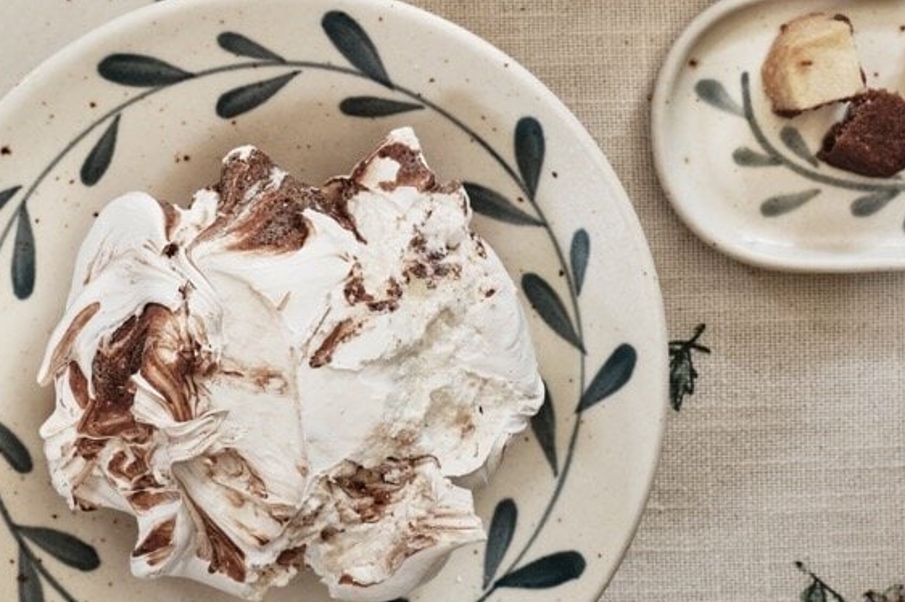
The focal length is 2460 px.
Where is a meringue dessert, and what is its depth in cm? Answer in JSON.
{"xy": [290, 375], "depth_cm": 52.8}
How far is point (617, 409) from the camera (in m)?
0.558
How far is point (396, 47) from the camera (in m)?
0.552
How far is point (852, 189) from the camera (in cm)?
59.9
